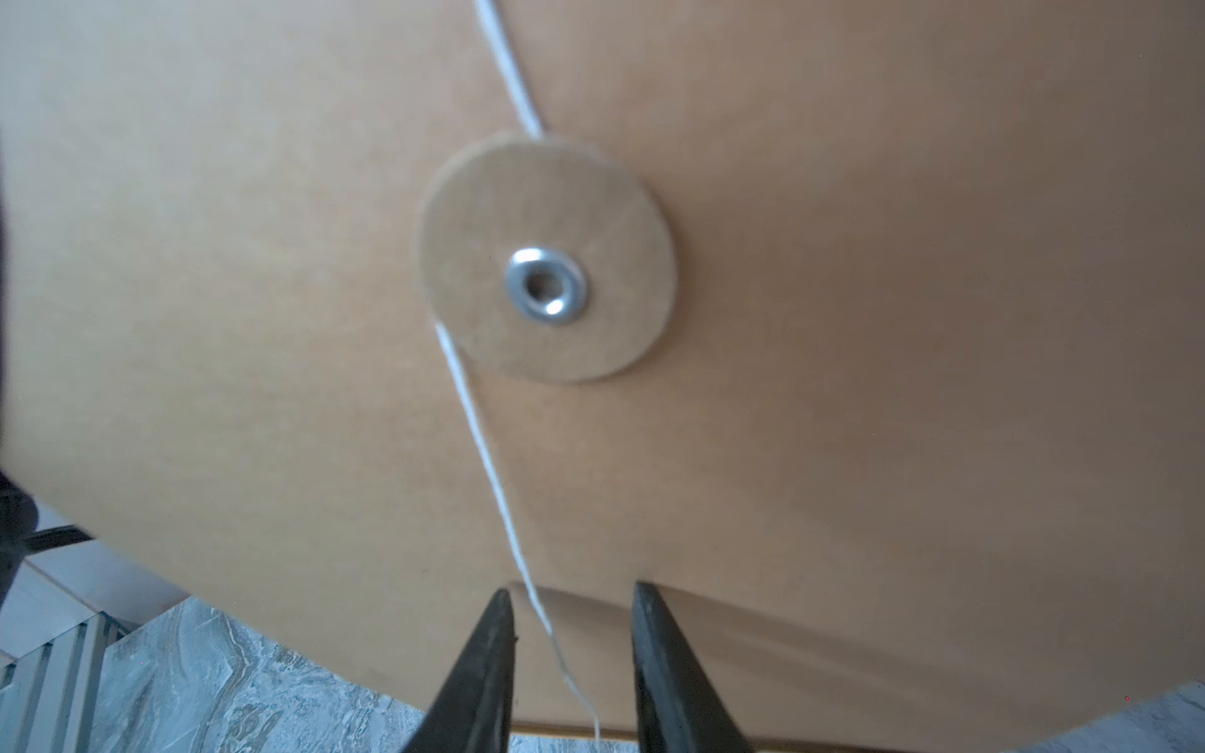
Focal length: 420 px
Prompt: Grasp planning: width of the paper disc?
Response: ~3.3 centimeters

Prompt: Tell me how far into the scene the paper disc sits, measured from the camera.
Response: ~5.2 centimeters

